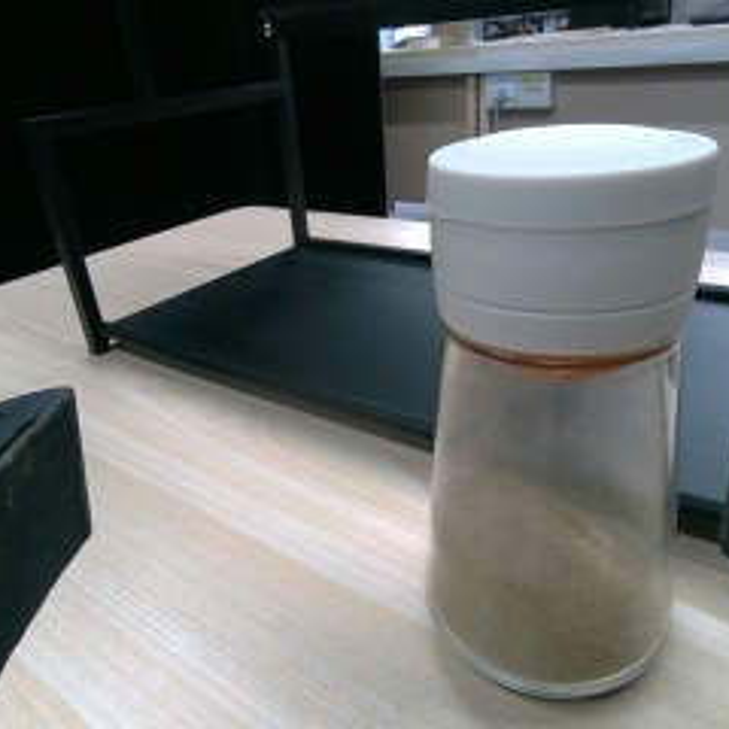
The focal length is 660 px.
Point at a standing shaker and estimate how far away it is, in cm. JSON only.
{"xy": [560, 411], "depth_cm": 13.3}
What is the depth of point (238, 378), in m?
0.322
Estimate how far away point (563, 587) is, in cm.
15.0
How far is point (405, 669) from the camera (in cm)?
17.8
